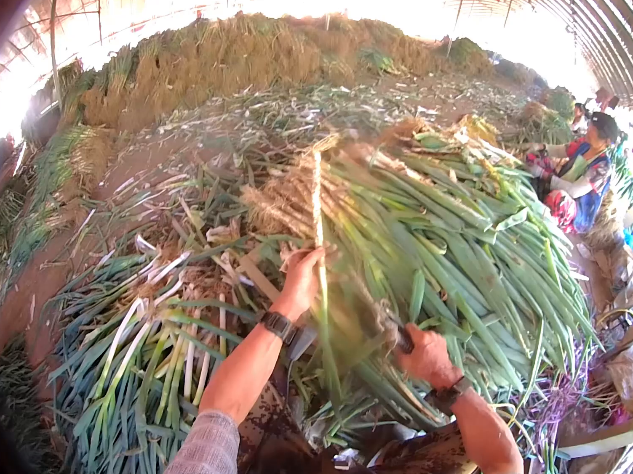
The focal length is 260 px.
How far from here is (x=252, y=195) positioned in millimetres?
842

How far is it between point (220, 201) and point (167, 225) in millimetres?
328

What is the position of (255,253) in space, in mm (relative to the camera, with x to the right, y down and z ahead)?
(-197, 52, 813)

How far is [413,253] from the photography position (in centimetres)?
57.4

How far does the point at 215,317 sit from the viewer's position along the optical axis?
0.839 m

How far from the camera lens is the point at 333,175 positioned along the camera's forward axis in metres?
0.784

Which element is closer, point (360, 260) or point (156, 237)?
point (360, 260)

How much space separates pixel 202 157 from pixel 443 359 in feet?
5.706

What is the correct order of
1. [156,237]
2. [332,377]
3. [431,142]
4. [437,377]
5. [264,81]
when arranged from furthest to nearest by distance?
[264,81] → [156,237] → [431,142] → [332,377] → [437,377]

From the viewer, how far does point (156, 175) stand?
1.465 m

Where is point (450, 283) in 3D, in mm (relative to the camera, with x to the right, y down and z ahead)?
(291, 103, 504)

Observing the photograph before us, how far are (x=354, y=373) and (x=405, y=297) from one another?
21.9 cm

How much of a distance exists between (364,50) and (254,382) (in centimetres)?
403.9

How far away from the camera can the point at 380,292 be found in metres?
0.580

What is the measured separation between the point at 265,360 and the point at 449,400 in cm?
32.3

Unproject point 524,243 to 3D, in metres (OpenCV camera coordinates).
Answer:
(0.557, 0.019, 0.532)

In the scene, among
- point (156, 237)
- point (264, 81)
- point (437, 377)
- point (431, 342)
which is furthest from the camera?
point (264, 81)

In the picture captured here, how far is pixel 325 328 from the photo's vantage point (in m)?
0.532

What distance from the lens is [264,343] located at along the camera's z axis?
1.306 ft

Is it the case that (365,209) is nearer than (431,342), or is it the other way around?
(431,342)

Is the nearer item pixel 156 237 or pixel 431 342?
pixel 431 342

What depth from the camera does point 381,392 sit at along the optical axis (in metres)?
0.519

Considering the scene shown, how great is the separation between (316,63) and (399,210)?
278.6 cm
